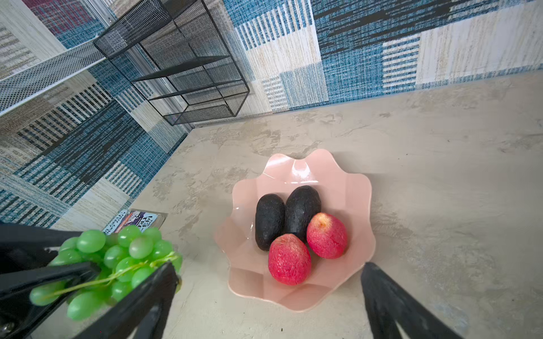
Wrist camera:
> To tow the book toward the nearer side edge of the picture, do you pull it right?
no
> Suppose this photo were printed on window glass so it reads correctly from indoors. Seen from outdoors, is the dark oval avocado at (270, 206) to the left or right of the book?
left
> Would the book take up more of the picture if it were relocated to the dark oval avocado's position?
yes
